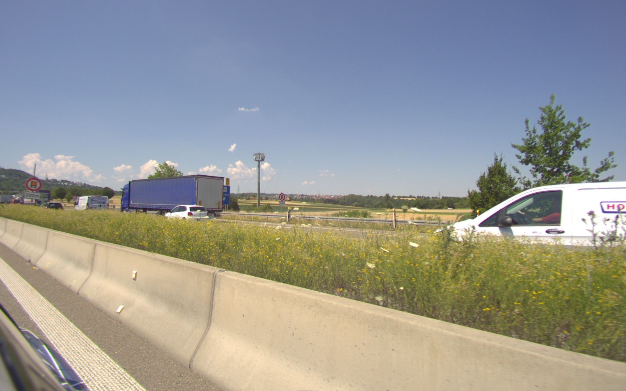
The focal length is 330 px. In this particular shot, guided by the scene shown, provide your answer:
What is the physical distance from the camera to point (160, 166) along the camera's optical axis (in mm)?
54661

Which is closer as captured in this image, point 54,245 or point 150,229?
point 150,229

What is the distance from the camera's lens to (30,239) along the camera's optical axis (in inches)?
347

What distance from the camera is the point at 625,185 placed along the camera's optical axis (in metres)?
4.75

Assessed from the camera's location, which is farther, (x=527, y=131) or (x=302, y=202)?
(x=527, y=131)

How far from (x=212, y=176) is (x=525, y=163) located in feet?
73.6

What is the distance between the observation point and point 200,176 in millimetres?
25897

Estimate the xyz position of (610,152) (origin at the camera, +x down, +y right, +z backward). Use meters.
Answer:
(-2.19, 16.40, -17.63)

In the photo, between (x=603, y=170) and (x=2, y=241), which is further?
(x=603, y=170)

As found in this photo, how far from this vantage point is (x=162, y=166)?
5526 cm

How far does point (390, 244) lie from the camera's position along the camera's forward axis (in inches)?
527

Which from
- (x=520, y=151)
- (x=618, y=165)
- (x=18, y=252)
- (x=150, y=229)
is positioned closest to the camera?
(x=150, y=229)

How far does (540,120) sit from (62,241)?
913 inches

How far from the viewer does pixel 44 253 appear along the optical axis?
745cm

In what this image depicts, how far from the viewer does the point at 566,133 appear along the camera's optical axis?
60.9ft

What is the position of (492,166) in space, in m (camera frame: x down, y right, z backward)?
(-1.85, 12.52, -22.07)

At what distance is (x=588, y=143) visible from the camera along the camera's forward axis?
18.3m

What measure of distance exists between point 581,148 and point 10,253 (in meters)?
26.3

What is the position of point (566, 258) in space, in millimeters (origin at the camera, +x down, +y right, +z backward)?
(420, 1743, -2191)

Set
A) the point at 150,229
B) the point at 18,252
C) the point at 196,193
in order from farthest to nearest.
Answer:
the point at 196,193, the point at 18,252, the point at 150,229

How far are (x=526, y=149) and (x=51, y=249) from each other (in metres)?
23.4

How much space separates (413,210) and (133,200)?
38.2 meters

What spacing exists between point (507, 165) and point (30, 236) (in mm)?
24979
